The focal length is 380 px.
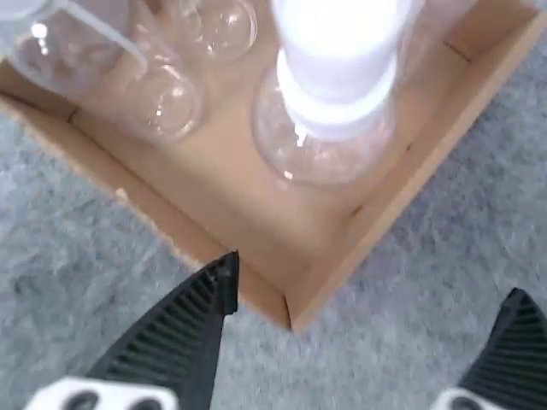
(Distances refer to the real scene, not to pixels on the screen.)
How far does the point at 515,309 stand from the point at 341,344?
0.114 m

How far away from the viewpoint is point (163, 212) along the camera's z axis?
0.177m

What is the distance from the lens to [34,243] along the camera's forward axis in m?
0.202

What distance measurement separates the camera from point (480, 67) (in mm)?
176

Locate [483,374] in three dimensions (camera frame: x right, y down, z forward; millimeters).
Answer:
(43, 36, 82)

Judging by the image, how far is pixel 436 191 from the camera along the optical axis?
204 millimetres

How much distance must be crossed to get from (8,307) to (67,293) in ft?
0.104

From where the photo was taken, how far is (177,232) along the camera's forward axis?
0.164 meters

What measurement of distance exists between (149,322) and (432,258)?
0.152 metres

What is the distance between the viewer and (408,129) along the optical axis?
0.205 metres

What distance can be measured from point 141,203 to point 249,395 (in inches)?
4.37

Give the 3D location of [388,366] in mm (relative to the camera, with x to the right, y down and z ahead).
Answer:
(54, 82, 197)

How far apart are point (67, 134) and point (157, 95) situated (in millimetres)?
52

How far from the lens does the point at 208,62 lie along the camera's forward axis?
21.6 cm

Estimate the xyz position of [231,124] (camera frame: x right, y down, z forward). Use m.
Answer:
(-0.028, -0.045, 0.212)

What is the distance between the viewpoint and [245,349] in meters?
0.198

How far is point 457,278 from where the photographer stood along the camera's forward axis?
0.655 ft

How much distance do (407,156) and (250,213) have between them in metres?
0.084
